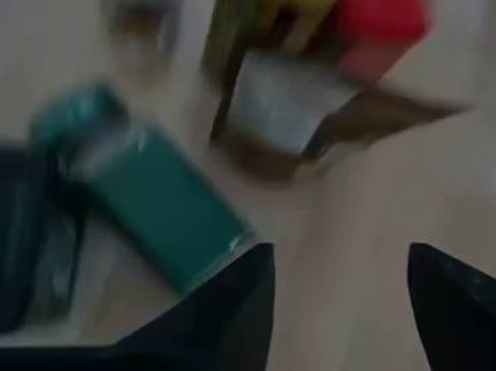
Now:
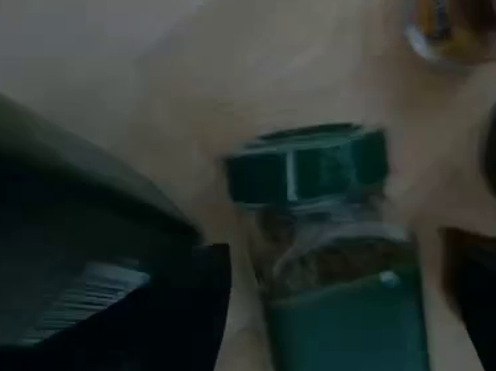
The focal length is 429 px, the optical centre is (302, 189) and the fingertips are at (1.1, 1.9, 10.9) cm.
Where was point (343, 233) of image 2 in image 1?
[110, 136]
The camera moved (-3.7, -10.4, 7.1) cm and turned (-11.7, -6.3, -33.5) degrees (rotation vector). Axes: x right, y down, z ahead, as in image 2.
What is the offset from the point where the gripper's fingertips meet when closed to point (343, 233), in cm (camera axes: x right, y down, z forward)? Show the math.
Match in image 1: (110, 136)
Lens distortion: small
Without the rotation = (110, 136) rotated by (11.7, 6.3, 33.5) degrees = (238, -37)
Disparity in y = -37 − 233 = -270 px
Pixels from centre = -37 − 189 = -226 px
Depth = (focal length × move down − pixels from centre × move ahead) ÷ disparity = (429 × (-10.4) − (-226) × 7.1) ÷ (-270) = (-4461.6 − (-1604.6)) ÷ (-270) = -2857 ÷ (-270) = 10.6 cm
Right of the camera = (x − centre x) × depth ÷ focal length = (343 − 302) × 10.6 ÷ 429 = 1.0 cm
Down from the camera = (y − centre y) × depth ÷ focal length = (233 − 189) × 10.6 ÷ 429 = 1.1 cm
From the fingertips = (right, down, depth) − fingertips = (1.0, 1.1, 10.6) − (1.1, 1.9, 10.9) = (-0.1, -0.8, -0.3) cm
Between the fingers? yes
